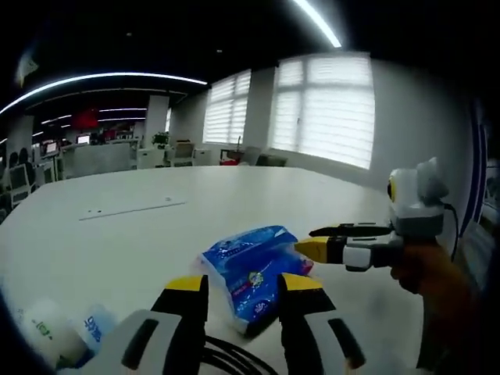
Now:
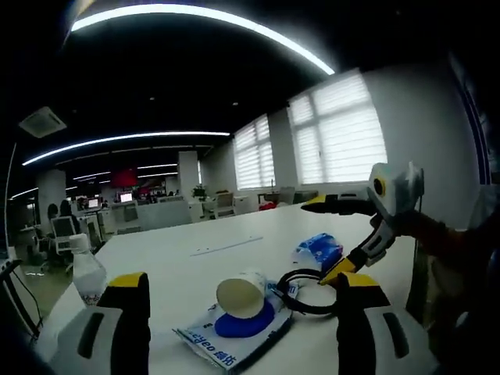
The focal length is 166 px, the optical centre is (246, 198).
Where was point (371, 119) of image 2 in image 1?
[367, 104]
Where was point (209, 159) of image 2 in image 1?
[181, 108]
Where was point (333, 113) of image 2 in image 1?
[325, 85]
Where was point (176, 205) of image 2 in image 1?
[116, 149]
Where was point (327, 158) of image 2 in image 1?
[306, 127]
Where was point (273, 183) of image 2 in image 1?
[239, 141]
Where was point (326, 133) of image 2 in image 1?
[311, 103]
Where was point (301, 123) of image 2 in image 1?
[286, 85]
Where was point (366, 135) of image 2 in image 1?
[356, 117]
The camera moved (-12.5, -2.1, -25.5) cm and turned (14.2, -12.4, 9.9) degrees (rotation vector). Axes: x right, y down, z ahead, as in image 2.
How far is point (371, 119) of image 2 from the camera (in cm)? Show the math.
Match in image 1: (367, 104)
Lens distortion: too large to triangulate
Depth by eye ≈ 161.7 cm
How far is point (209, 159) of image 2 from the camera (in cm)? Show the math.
Match in image 1: (181, 108)
Lens distortion: too large to triangulate
Depth by eye ≈ 569.8 cm
